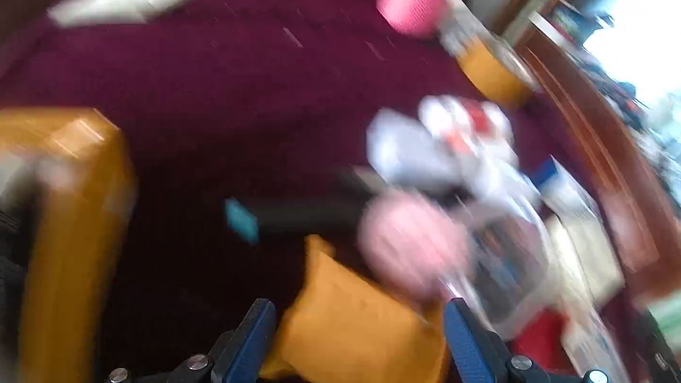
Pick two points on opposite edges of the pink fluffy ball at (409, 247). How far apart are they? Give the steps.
True span ≈ 4.3 cm
Edges: (383, 281), (441, 208)
Span in the image = √((441 - 383)² + (281 - 208)²) = 93 px
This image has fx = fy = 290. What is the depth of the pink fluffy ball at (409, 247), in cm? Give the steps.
Depth = focal length · true span / span in the image = 290 · 4.3 / 93 = 13.4 cm
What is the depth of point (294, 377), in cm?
11.7
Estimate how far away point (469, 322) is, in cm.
9.3
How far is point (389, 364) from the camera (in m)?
0.109
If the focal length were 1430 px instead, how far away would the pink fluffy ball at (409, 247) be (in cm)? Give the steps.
Depth = focal length · true span / span in the image = 1430 · 4.3 / 93 = 66.1 cm
